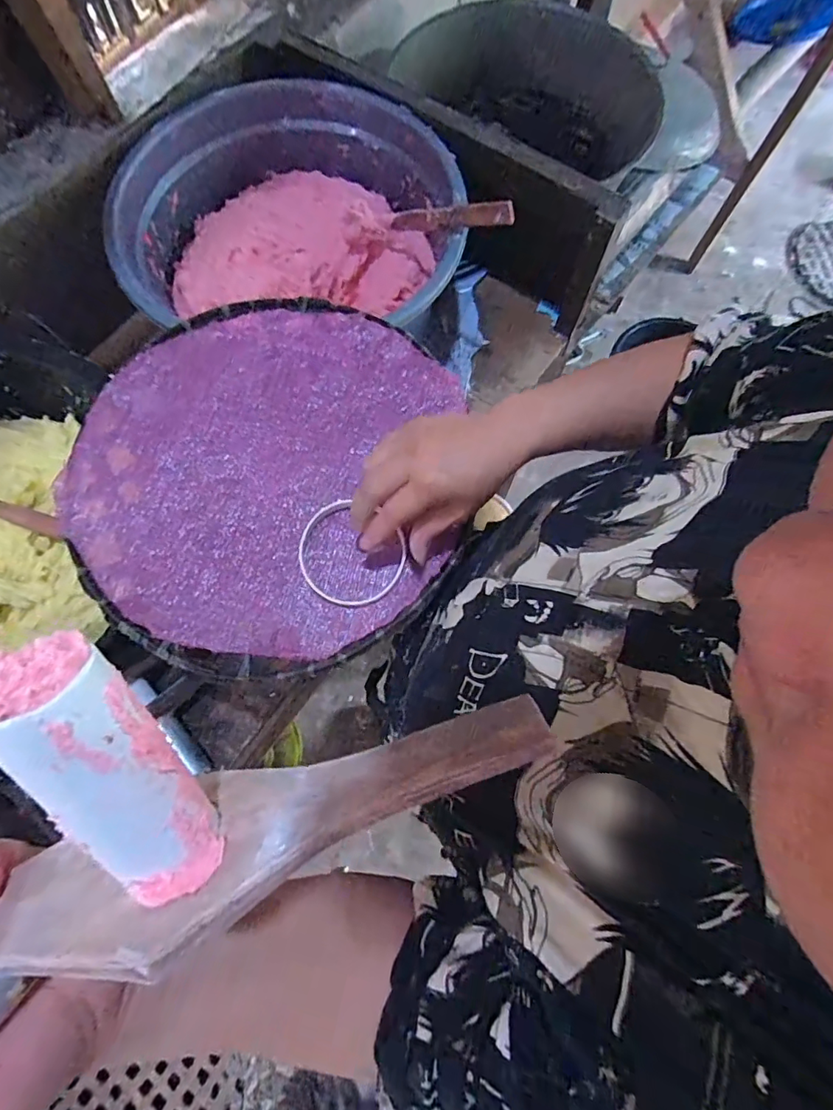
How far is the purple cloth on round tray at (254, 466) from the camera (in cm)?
44.9
